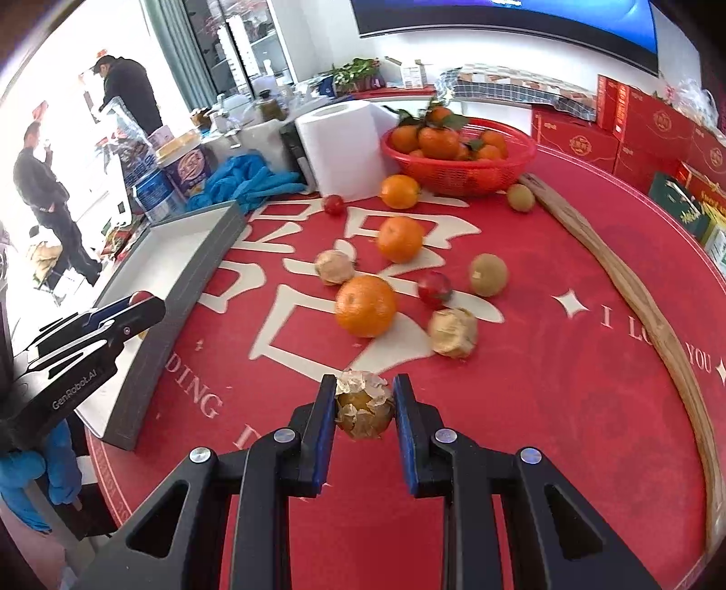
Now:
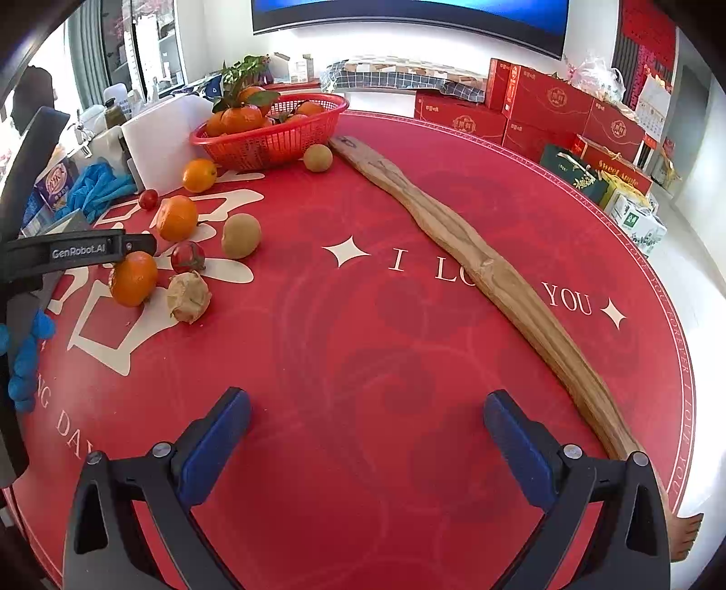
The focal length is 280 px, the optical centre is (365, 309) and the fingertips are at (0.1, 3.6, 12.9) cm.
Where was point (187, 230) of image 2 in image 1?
[412, 253]
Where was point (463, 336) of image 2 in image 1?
[646, 385]
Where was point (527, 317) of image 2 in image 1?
[681, 375]
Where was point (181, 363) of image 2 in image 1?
[444, 395]
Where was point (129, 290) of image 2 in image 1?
[381, 315]
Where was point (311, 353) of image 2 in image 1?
[562, 393]
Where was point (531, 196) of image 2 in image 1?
[661, 244]
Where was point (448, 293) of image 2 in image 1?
[638, 349]
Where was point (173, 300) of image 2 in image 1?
[448, 336]
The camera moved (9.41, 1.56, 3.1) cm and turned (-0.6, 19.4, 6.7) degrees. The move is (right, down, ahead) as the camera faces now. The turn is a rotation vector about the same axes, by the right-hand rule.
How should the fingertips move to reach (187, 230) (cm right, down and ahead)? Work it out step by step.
Match in image 1: (412, 253)
Lens distortion: too large to triangulate
Depth ≈ 17.1 cm
Right of the camera ≈ -13.2 cm
Down from the camera ≈ -5.9 cm
Offset = (right, down, depth) − fingertips = (-13.2, -5.9, 17.1) − (0.1, 3.6, 12.9) = (-13.3, -9.5, 4.2) cm
Between the fingers? no
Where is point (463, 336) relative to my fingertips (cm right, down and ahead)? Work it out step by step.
Match in image 1: (646, 385)
Lens distortion: too large to triangulate
Depth ≈ 13.3 cm
Right of the camera = (x − centre x) × depth / focal length = (463 − 365) × 13.3 / 280 = 4.7 cm
Down from the camera = (y − centre y) × depth / focal length = (336 − 309) × 13.3 / 280 = 1.3 cm
Offset = (right, down, depth) − fingertips = (4.7, 1.3, 13.3) − (0.1, 3.6, 12.9) = (4.6, -2.3, 0.4) cm
Between the fingers? no
